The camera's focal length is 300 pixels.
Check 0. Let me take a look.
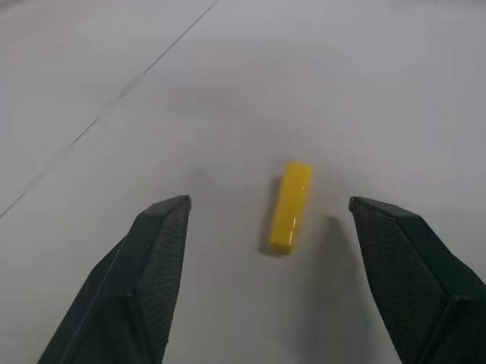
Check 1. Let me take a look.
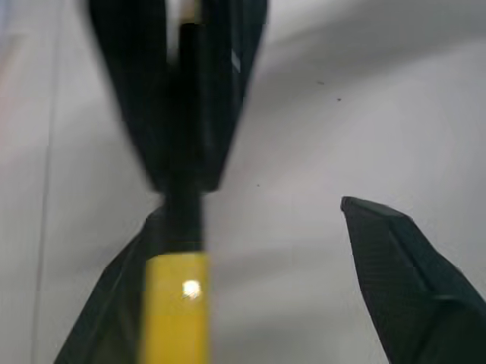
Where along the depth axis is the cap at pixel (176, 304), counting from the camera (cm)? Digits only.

5.5

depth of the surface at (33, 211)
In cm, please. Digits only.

22.4

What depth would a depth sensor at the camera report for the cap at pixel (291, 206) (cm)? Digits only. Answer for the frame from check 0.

11.1

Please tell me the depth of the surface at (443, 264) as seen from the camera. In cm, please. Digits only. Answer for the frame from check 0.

6.1

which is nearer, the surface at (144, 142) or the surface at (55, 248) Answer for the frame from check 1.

surface at (144, 142)

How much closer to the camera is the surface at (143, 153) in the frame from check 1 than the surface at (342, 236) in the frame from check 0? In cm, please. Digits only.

4.0

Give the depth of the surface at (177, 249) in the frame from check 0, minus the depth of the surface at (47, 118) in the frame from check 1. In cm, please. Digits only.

-17.3

